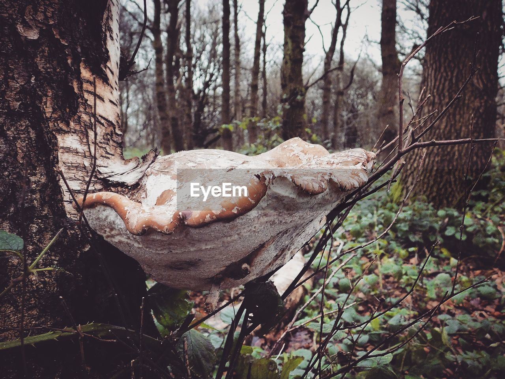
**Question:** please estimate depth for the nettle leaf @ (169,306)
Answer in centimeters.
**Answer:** 33.8

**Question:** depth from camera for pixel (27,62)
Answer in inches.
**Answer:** 10.3

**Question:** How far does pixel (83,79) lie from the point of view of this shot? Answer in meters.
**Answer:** 0.292

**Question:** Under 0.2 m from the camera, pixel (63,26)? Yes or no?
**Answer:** No

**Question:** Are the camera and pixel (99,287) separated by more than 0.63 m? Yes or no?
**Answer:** No

